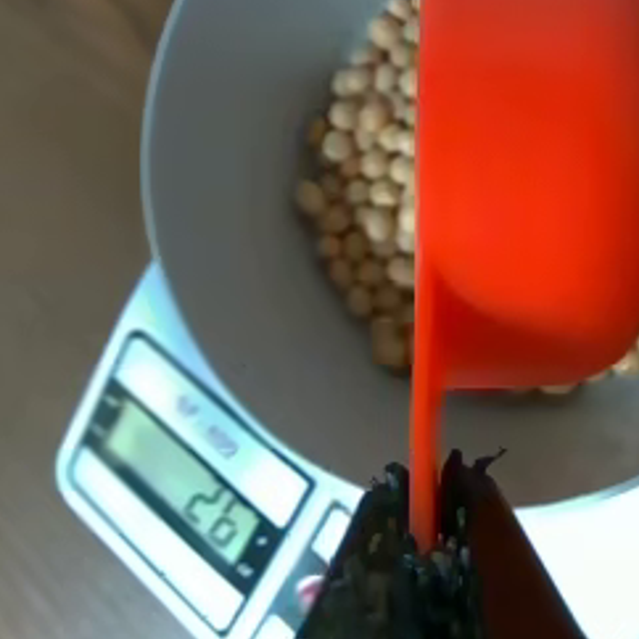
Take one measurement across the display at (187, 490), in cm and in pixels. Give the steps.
Real span ≈ 4.9 cm
Opposite edges: (116, 424), (244, 543)
Apparent span = √((244 − 116)² + (543 − 424)²) = 175 px
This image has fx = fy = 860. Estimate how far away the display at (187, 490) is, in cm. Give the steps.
Depth = focal length × real span / apparent span = 860 × 4.9 / 175 = 24.1 cm
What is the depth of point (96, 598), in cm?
26.2
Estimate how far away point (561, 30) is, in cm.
9.4
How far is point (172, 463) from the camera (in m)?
0.231
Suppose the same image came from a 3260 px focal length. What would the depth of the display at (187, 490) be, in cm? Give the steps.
Depth = focal length × real span / apparent span = 3260 × 4.9 / 175 = 91.3 cm
